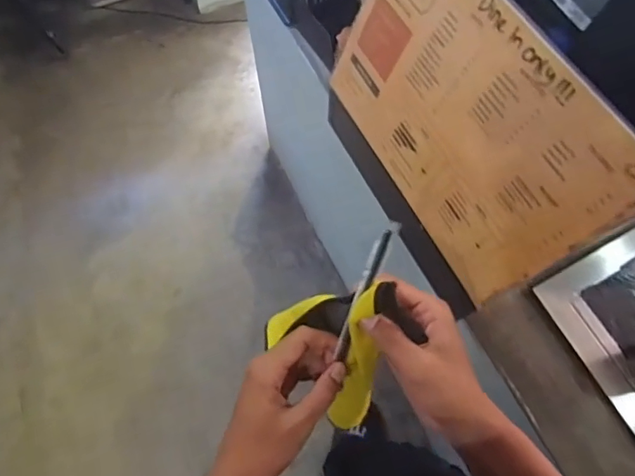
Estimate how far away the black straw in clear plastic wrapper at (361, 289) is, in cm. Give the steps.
Edges: (393, 223), (336, 360)
Physical size ~ 12.2 cm
Apparent size = sqrt((393 - 336)**2 + (360 - 223)**2) = 148 px
Focal length ~ 480 px
Depth = focal length * physical size / apparent size = 480 * 12.2 / 148 = 39.6 cm
